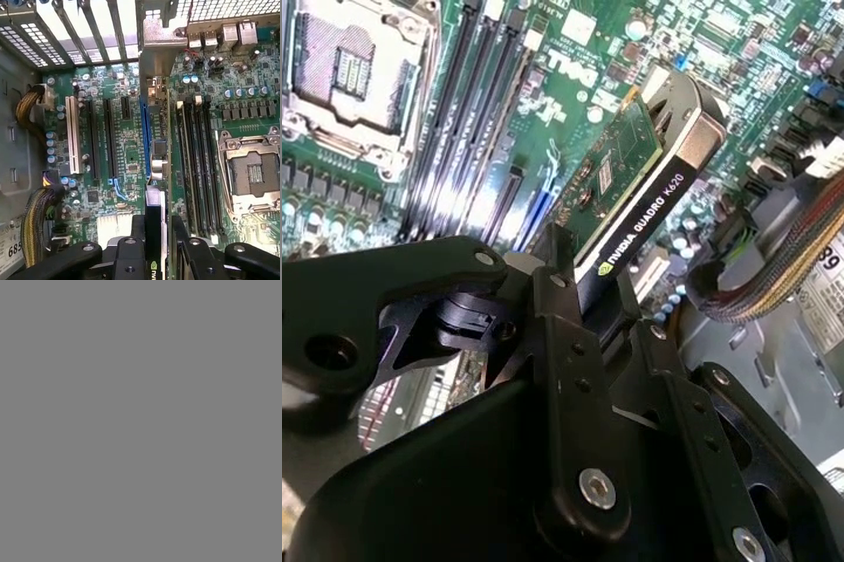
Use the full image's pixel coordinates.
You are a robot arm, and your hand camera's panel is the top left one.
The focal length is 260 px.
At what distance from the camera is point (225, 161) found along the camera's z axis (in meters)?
0.281

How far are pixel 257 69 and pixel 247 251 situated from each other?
0.801 ft

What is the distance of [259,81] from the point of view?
0.954 ft

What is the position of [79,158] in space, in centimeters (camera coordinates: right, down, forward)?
(-6.6, 2.1, 27.6)

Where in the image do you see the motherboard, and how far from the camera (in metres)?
(126, 136), 0.288 metres

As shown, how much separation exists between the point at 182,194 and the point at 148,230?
145 millimetres

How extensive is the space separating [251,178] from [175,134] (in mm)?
97

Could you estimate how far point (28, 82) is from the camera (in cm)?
27.5

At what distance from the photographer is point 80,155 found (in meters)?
0.282

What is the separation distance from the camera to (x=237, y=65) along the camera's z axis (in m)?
0.290

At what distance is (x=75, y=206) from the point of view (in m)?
0.282

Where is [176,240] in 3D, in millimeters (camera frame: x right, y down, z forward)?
(18, 49, 124)

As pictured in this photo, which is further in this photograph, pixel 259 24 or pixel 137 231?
pixel 259 24

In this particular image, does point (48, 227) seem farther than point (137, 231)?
Yes

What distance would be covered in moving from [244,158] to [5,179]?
24.1 cm

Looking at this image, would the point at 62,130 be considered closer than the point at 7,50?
No

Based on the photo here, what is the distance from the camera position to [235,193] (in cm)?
27.8

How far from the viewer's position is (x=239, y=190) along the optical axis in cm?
27.8
